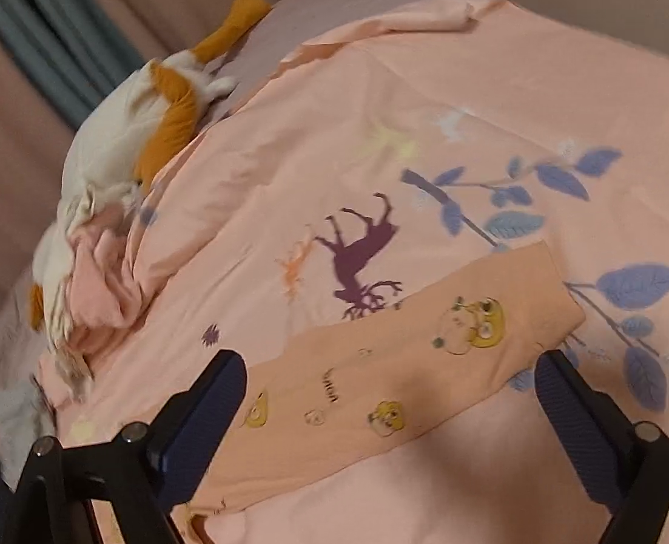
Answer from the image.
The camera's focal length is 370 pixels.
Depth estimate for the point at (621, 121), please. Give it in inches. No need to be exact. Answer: Close to 9 in.
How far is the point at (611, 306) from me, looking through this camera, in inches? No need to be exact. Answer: It's about 7 in away.
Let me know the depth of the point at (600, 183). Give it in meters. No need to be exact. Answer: Approximately 0.22 m.
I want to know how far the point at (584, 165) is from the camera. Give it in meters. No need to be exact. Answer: Depth: 0.23 m.
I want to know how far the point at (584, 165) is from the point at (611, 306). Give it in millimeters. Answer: Just about 122 mm.
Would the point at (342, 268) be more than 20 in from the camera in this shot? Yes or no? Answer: No
